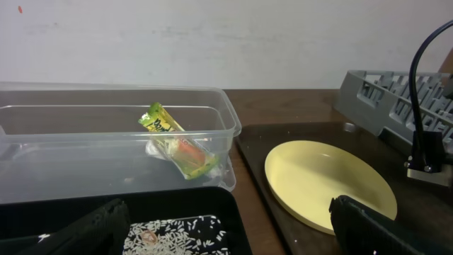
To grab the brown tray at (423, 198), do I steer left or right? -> right
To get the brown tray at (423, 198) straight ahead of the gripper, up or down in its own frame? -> down
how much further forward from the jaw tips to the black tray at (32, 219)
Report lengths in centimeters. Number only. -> 9.3
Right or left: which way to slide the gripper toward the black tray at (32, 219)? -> left
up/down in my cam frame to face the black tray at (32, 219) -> down
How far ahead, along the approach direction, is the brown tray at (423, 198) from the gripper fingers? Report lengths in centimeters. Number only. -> 19.5
